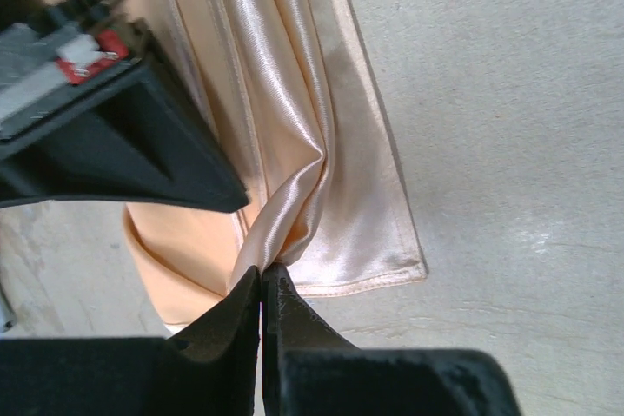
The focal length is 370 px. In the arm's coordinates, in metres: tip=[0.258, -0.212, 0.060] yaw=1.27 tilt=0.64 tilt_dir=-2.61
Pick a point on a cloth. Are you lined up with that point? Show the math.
Cloth: at (268, 59)
Going straight down, the gripper lands at: (292, 251)
Offset right in the picture ≈ -0.023 m
Offset up in the picture ≈ 0.078 m
Picture right, in the arm's axes = (cos(yaw), sin(yaw)) = (cos(1.27), sin(1.27)) = (0.296, 0.955)
Picture up, in the arm's axes = (-sin(yaw), cos(yaw)) = (-0.955, 0.296)
Move = offset right · picture right + offset up · picture up = -0.023 · (0.296, 0.955) + 0.078 · (-0.955, 0.296) = (-0.081, 0.001) m
Target = tip + move = (0.258, -0.212) + (-0.081, 0.001) = (0.177, -0.211) m
Distance to move = √((-0.081)² + 0.001²) = 0.081 m
Lined up (within 0.02 m)? 0.081 ≥ 0.02, so no
